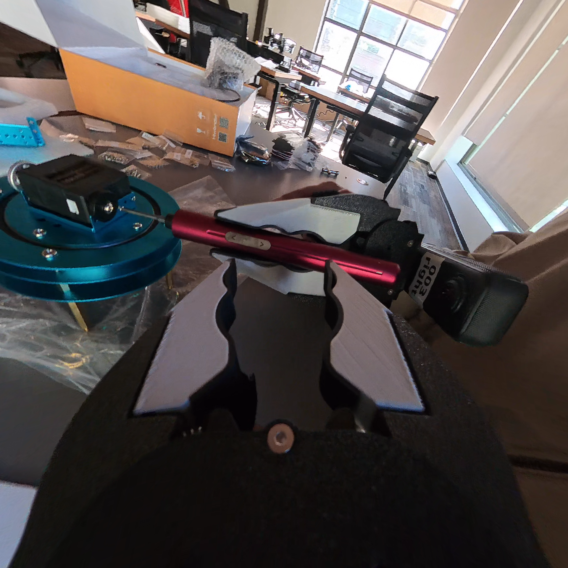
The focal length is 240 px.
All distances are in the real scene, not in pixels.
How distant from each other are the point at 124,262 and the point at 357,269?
15.2 centimetres

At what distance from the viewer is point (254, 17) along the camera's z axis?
489.0 centimetres

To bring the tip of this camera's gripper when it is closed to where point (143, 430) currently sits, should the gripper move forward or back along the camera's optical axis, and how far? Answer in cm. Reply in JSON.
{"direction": "back", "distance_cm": 9.6}

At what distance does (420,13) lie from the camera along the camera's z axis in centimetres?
421.0

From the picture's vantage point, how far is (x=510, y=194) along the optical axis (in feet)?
7.74

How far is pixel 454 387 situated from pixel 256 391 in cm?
15.2

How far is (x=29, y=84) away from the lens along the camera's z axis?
45.8cm

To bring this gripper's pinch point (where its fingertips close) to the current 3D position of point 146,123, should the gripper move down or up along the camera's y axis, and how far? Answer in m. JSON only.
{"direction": "up", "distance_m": 0.286}

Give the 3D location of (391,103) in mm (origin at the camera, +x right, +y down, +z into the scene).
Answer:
(804, -1354, 1787)

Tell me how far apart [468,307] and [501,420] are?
168 mm

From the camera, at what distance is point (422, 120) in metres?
1.78

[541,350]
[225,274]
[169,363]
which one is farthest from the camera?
[541,350]

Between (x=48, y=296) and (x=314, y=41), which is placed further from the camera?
(x=314, y=41)

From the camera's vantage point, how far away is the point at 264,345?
0.718 feet

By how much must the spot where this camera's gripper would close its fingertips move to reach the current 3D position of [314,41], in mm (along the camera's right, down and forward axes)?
(615, -4906, 4678)

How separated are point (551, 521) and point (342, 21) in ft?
22.69

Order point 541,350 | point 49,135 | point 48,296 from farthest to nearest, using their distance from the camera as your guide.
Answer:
point 49,135 > point 541,350 > point 48,296

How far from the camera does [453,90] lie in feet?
14.88

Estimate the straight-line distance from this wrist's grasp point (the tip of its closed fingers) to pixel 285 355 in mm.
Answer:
104

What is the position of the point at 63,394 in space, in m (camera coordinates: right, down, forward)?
(-0.142, 0.071, 0.153)

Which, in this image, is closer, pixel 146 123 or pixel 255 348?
pixel 255 348

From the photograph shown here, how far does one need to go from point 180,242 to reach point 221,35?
242.3 cm

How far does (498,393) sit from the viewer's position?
22.2 cm

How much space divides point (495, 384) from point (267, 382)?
0.22 m

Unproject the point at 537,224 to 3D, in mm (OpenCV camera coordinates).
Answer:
(1882, -442, 1768)

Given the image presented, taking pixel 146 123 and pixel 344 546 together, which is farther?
pixel 146 123

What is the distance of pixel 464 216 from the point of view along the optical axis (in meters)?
2.84
